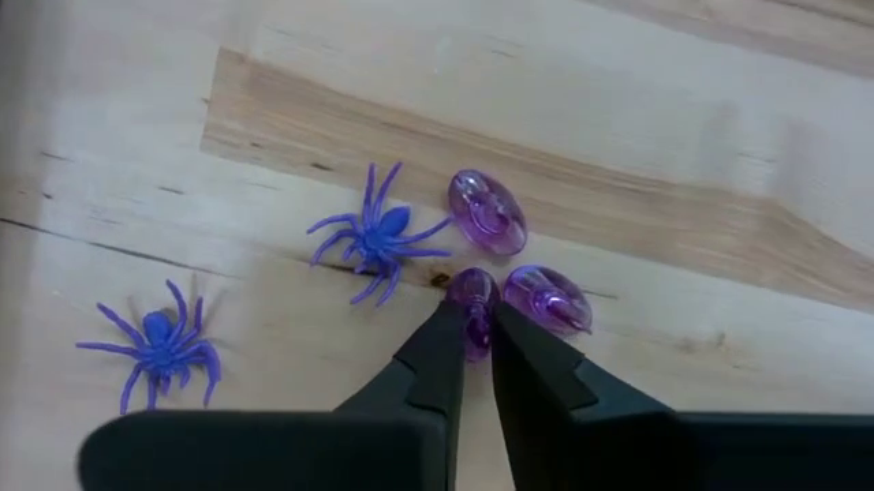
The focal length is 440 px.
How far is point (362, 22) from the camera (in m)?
0.10
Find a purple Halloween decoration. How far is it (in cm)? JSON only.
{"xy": [168, 349], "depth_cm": 10.8}
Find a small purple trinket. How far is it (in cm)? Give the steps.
Pixel: (486, 212)
Edges: (458, 172), (516, 253)
Apparent span = √((516 - 458)² + (253 - 172)²) = 100 px
True span ≈ 2.4 cm
Distance from the camera = focal length · true span / apparent span = 440 · 2.4 / 100 = 10.6 cm
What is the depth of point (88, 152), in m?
0.10
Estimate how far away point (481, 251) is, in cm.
10.9
